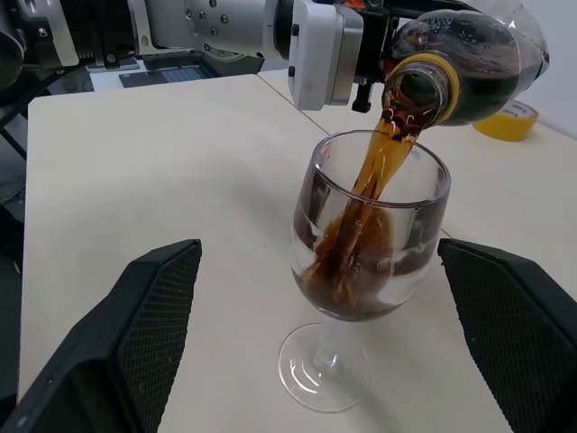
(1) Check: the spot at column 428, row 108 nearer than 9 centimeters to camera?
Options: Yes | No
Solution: No
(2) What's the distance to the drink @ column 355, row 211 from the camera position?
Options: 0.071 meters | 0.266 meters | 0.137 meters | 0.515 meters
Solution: 0.137 meters
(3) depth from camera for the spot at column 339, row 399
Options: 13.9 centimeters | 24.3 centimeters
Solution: 24.3 centimeters
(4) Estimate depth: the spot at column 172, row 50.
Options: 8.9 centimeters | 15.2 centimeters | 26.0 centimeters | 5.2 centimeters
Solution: 26.0 centimeters
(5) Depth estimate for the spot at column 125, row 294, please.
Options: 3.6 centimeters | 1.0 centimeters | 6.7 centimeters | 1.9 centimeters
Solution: 6.7 centimeters
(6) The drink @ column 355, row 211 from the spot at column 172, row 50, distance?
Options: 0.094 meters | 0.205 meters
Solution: 0.205 meters
